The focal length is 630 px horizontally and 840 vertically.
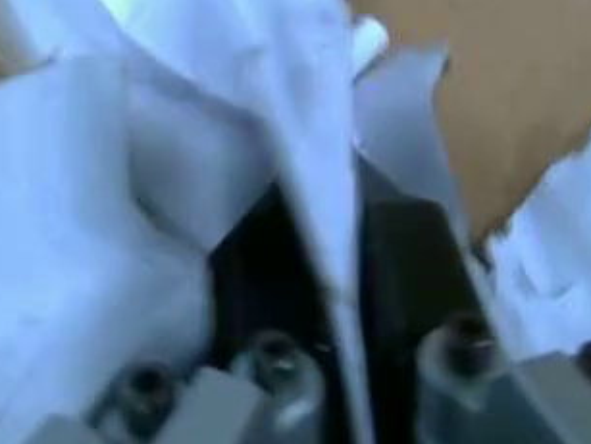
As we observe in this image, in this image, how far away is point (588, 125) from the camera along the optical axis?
14.1cm

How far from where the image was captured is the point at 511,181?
0.139 m

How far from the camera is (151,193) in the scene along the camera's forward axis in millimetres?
116

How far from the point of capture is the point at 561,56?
0.475ft

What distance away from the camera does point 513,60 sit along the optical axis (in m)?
0.145

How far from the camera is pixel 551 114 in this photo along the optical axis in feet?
0.463

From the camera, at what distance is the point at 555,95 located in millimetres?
142
